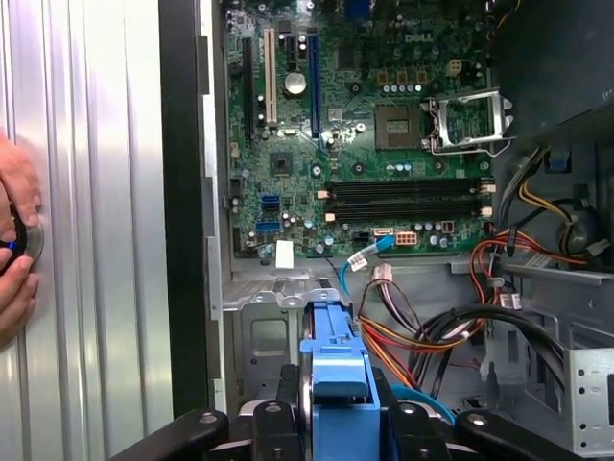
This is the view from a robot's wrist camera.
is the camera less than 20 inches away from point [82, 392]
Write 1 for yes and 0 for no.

1

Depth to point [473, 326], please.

Approx. 12.7 inches.

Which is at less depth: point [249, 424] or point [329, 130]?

Point [249, 424].

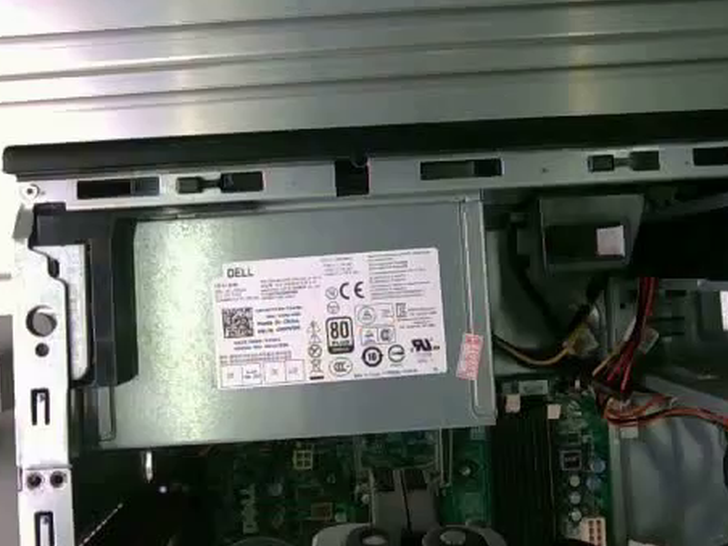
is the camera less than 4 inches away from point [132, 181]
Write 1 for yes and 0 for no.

0

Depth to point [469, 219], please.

Approx. 8.5 inches.

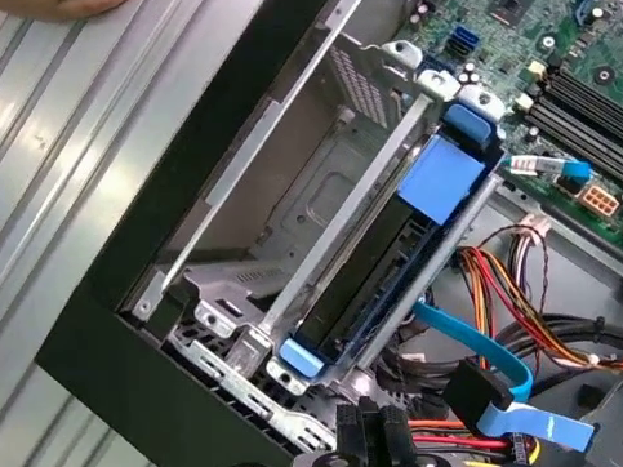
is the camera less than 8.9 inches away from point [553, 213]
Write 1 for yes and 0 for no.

0

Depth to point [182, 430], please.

Approx. 7.2 inches.

